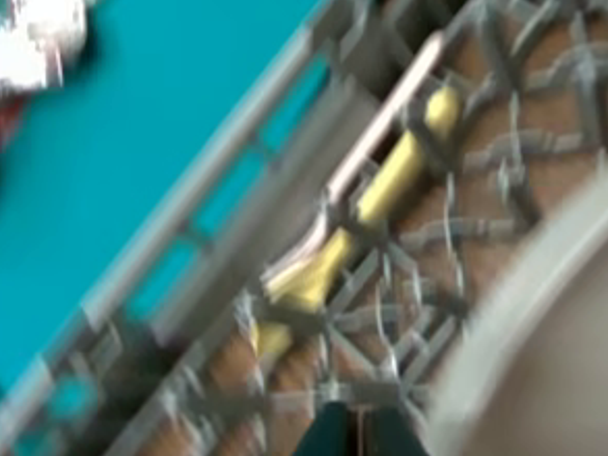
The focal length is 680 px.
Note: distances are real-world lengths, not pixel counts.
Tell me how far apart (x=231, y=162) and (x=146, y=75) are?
0.193 metres

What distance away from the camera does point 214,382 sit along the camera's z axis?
382mm

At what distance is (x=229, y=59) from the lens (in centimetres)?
43.9

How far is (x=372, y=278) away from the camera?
1.142ft

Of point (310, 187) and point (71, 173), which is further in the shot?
point (71, 173)

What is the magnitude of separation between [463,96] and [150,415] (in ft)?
0.802

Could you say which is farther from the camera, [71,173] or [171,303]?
[71,173]

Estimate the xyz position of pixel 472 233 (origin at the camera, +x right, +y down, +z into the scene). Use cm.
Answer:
(8.4, 0.2, 33.2)

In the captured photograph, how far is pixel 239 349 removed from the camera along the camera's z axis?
380mm

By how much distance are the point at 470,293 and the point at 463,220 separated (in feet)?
0.119

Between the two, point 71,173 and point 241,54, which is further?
point 71,173

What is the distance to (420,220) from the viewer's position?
0.346 meters

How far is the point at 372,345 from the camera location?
1.125ft

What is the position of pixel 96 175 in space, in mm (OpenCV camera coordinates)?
(-138, -36, 464)

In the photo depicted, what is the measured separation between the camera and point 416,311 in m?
0.335

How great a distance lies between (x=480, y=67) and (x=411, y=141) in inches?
2.55

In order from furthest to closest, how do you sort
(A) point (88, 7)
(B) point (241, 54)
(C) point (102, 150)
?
(A) point (88, 7) → (C) point (102, 150) → (B) point (241, 54)

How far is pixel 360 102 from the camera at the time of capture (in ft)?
1.112

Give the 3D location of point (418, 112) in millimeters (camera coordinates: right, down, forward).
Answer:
(55, -55, 315)

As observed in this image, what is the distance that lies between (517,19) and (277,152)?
14.5 centimetres

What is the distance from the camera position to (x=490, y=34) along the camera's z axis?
0.336m

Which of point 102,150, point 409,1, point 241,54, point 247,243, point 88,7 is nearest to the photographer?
point 409,1

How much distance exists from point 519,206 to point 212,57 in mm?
231
